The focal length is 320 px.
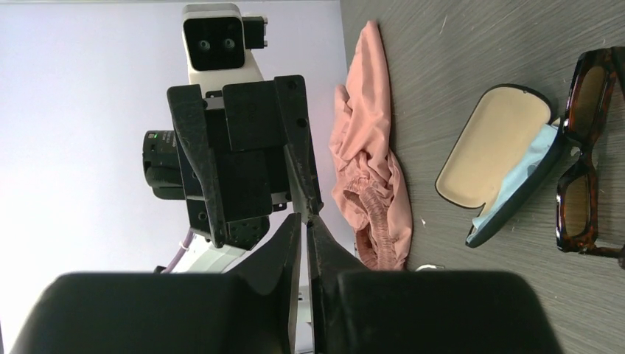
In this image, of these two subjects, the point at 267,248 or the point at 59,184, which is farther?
the point at 59,184

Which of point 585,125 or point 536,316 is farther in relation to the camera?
point 585,125

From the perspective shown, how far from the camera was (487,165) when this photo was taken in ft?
1.097

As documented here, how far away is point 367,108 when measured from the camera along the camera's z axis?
61.9cm

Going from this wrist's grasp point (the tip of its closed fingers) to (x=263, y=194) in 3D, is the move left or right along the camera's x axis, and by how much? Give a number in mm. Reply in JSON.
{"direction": "left", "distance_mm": 30}

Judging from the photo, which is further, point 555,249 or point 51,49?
point 51,49

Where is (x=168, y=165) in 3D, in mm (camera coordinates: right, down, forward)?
(-128, -14, 290)

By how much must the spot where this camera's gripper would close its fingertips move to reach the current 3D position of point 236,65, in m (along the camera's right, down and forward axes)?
(-0.053, -0.108, 0.097)

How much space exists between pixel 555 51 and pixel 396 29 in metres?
0.318

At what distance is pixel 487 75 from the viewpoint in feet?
1.133

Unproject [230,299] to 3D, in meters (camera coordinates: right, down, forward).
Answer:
(-0.010, 0.015, 0.040)

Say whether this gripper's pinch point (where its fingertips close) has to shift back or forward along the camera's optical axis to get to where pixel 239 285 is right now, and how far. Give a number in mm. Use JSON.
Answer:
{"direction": "back", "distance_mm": 108}

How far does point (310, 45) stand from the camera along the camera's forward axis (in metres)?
0.889

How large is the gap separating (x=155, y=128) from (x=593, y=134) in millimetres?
848

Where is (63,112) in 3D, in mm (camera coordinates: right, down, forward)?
(-611, -170, 783)

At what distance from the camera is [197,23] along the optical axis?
21.7 cm

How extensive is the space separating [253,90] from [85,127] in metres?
0.769

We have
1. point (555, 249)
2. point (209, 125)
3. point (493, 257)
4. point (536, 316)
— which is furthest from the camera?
point (493, 257)

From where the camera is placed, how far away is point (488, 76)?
1.133 ft

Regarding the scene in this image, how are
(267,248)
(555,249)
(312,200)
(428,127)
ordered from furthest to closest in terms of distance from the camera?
(428,127) > (555,249) > (312,200) > (267,248)

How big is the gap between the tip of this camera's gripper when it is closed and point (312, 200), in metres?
0.021

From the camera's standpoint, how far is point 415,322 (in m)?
0.031

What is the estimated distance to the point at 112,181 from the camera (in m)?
0.805

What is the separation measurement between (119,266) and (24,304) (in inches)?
9.12

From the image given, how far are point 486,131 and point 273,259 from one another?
0.298 metres

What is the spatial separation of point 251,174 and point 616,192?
10.57 inches

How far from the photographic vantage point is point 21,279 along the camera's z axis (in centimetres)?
77.5
